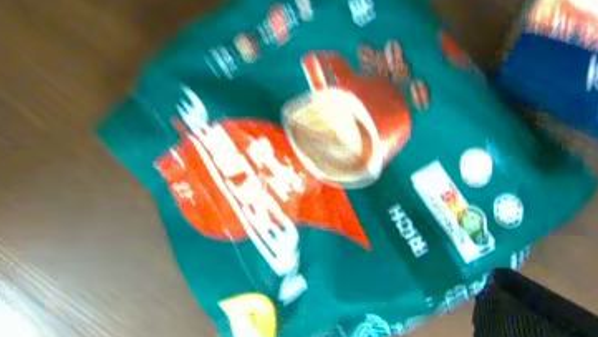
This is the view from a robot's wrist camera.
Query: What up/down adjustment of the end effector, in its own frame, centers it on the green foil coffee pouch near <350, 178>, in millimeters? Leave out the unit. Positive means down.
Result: 83
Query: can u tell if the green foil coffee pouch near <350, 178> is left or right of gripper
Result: right
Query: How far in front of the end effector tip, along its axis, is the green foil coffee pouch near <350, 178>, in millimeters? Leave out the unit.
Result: 166
